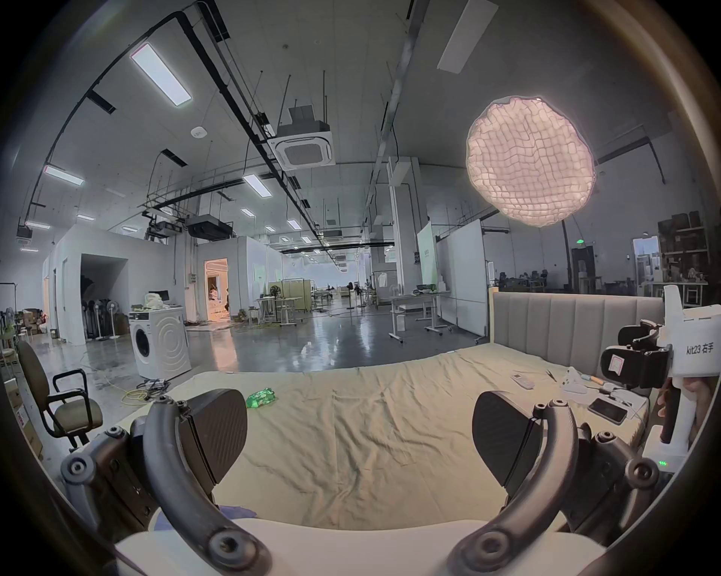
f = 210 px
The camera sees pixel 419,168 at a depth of 249.6 inches.
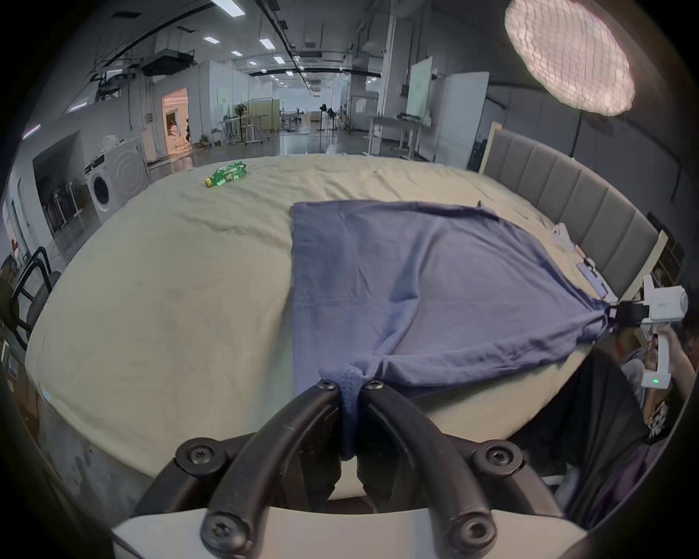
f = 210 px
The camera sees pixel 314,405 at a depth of 2.9 inches.
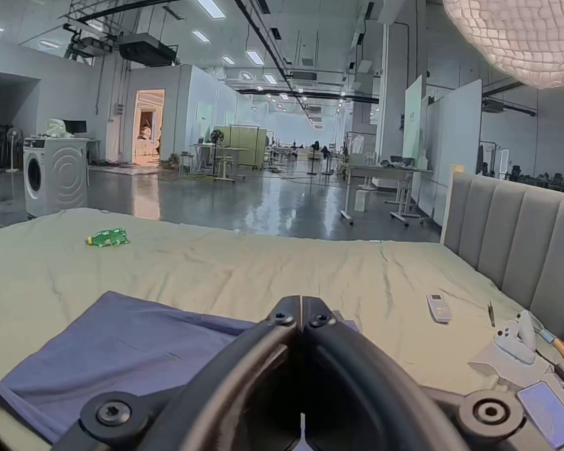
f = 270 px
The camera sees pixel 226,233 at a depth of 47.7 inches.
